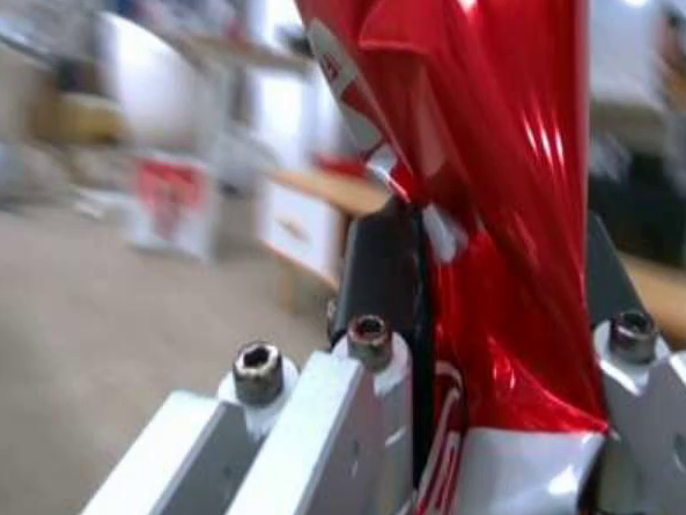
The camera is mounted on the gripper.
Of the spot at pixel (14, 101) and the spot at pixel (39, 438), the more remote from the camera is the spot at pixel (14, 101).
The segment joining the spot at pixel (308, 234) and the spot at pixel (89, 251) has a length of 1.1 metres.
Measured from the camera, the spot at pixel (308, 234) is 1.9 metres away.
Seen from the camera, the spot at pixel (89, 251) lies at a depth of 2.5 metres.
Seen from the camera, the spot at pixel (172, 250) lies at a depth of 2.6 metres.
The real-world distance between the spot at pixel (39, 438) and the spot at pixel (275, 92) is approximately 3.1 metres.
